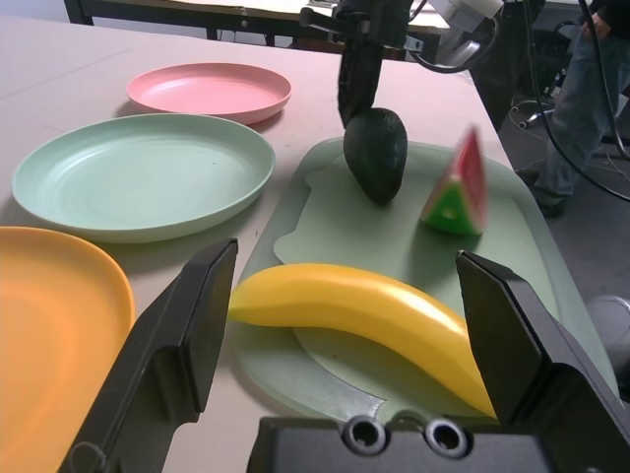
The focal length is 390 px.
The banana at x=368, y=304 is fixed in place. Closer to the camera or farther from it: which way does the watermelon wedge at x=456, y=207 have to go to reach it?

closer

Assuming the camera doesn't move, which way should the watermelon wedge at x=456, y=207 be pushed sideways so it sits in the horizontal centre of the image?

left

Looking at this image, is the dark green avocado at x=375, y=138 narrow enough for a gripper whose fingers open to 6.5 cm?

yes

